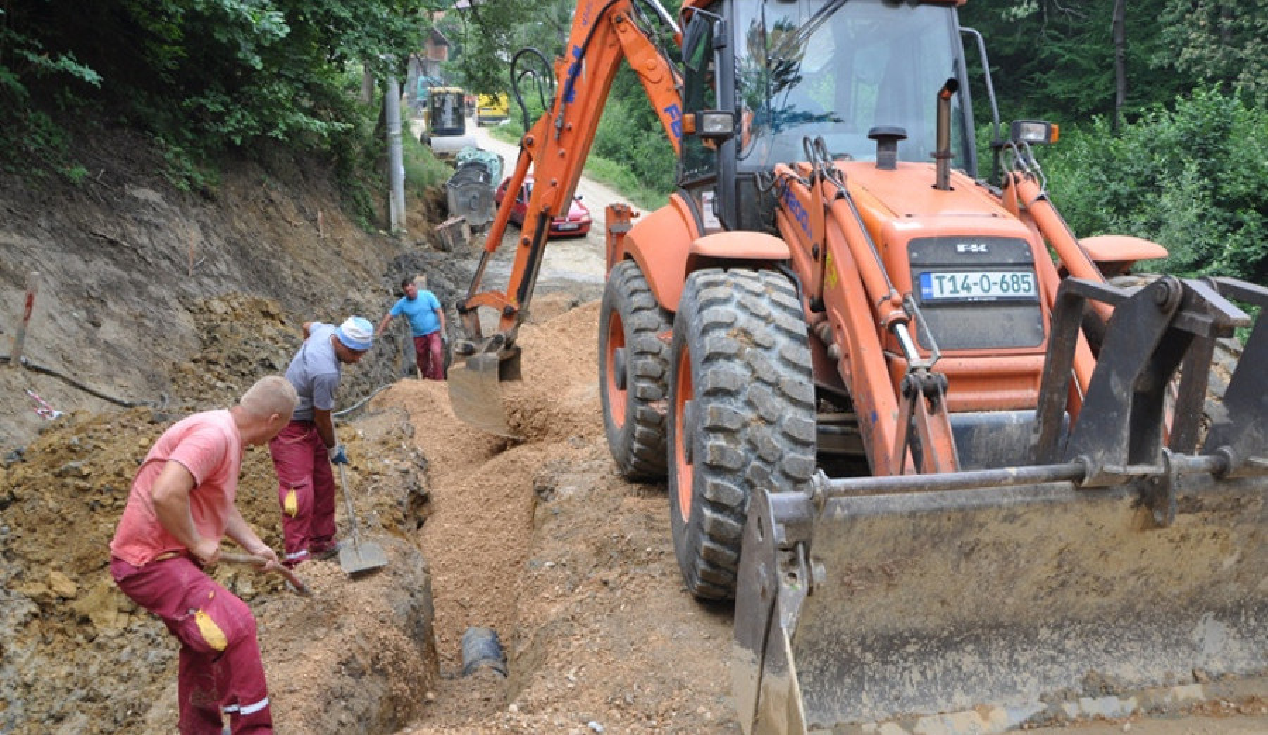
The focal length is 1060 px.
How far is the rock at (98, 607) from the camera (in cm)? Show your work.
Edge pixels: (90, 588), (121, 628)
Actual size ≈ 27.6 cm
Size in the image = √((121 − 90)² + (628 − 588)²) = 51 px
Depth = focal length × actual size ÷ size in the image = 1060 × 27.6 ÷ 51 = 573.6 cm
